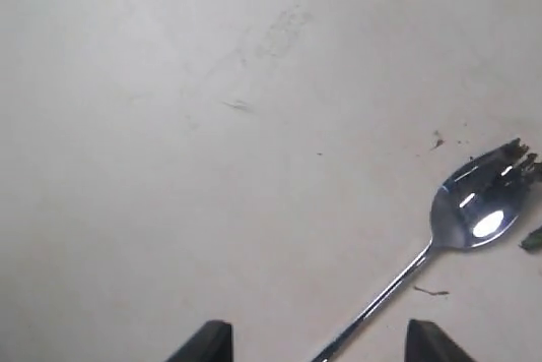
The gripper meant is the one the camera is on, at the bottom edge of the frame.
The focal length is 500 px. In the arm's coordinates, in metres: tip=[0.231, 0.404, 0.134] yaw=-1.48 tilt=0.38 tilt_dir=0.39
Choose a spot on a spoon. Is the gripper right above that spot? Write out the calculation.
Spoon: at (406, 275)
Where the gripper would land: (349, 287)
Offset right in the image: about 0.030 m
Offset up in the image: about 0.007 m
Image right, in the arm's axes = (cos(yaw), sin(yaw)) = (cos(-1.48), sin(-1.48)) = (0.091, -0.996)
Image up, in the arm's axes = (-sin(yaw), cos(yaw)) = (0.996, 0.091)
Move = offset right * image right + offset up * image up = 0.030 * (0.091, -0.996) + 0.007 * (0.996, 0.091) = (0.010, -0.029) m
Target = tip + move = (0.231, 0.404) + (0.010, -0.029) = (0.241, 0.375) m
Length of the move = sqrt(0.010^2 + (-0.029)^2) = 0.031 m
Lined up (within 0.02 m)? 0.031 >= 0.02, so no
